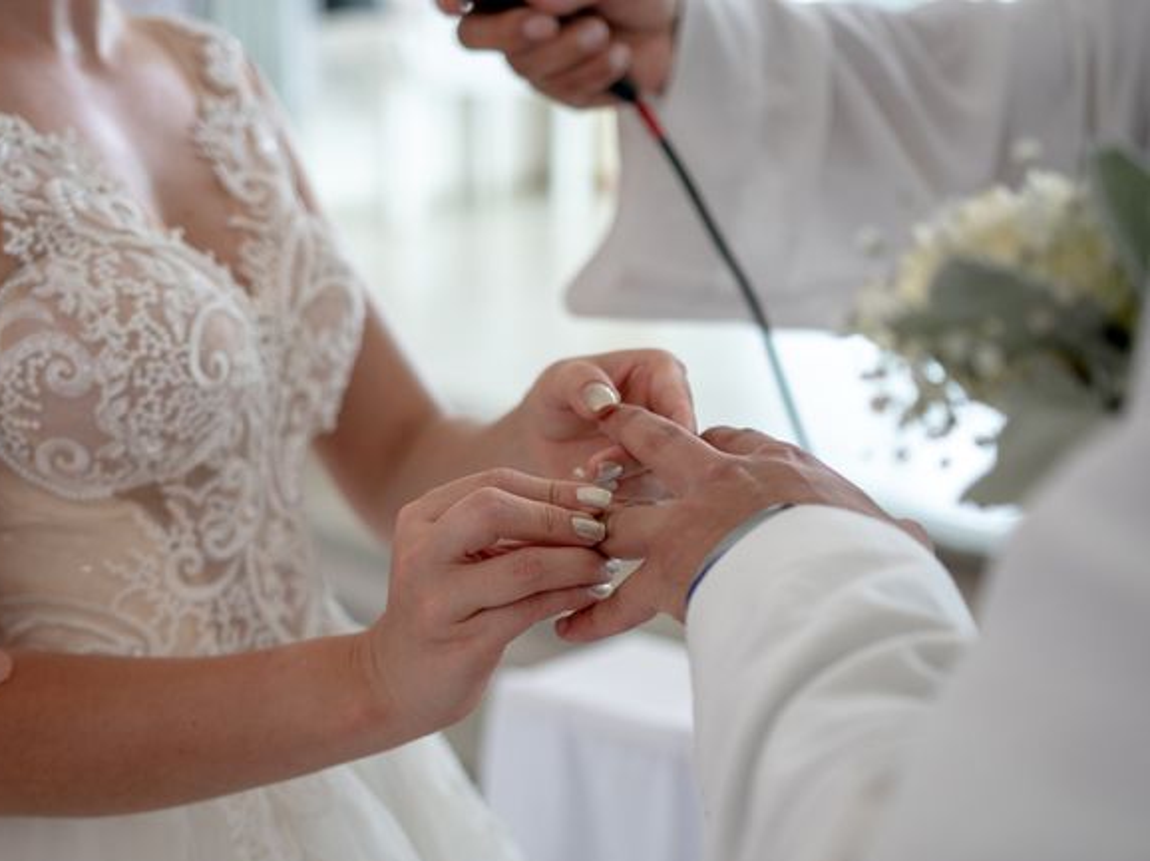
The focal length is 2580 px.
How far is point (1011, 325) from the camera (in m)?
1.35
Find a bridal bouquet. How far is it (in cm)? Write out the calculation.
Position in the image: (1019, 317)
Edges: (936, 436), (1127, 154)
Apparent size = √((1127 − 936)² + (436 − 154)²) = 341 px
Physical size ≈ 18.0 cm
Depth = focal length × physical size / apparent size = 2580 × 18.0 / 341 = 136.2 cm
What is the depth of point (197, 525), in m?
1.82
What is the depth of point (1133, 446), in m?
1.07
